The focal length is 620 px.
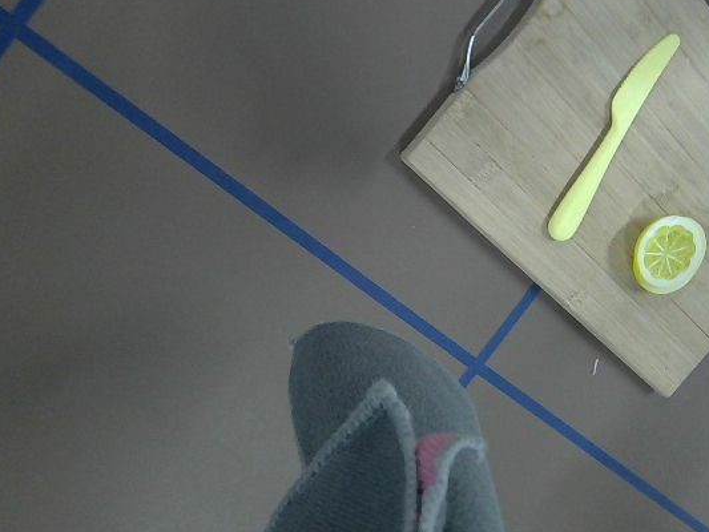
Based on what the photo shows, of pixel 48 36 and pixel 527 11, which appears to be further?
pixel 527 11

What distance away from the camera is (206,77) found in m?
0.401

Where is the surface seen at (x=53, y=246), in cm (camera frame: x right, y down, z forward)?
(-19.4, -1.2, 40.5)

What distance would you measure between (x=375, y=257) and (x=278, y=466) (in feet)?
0.587

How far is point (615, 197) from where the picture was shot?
1.553 feet

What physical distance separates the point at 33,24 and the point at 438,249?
0.989 feet

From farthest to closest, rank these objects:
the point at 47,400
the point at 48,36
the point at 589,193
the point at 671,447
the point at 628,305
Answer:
the point at 671,447 > the point at 628,305 > the point at 589,193 > the point at 47,400 > the point at 48,36

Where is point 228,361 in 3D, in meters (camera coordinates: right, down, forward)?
(-0.091, 0.069, 0.451)

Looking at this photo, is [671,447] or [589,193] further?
[671,447]

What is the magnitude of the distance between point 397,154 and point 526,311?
6.67 inches

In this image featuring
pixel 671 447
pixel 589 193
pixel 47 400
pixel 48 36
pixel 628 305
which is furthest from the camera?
pixel 671 447

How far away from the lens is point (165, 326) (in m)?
0.434

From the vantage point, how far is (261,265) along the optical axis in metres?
0.439

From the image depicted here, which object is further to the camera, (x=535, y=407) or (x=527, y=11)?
(x=535, y=407)

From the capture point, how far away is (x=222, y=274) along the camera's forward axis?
17.10 inches

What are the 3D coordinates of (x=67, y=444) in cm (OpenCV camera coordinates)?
(-20.0, 12.5, 43.9)

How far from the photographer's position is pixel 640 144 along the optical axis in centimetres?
46.7

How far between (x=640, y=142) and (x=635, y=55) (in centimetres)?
6.5

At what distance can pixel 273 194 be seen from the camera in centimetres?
42.9

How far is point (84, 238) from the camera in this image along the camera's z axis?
0.408 metres

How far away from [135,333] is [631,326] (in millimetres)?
389

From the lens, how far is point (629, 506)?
1.895 feet

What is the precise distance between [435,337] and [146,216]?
23.1cm
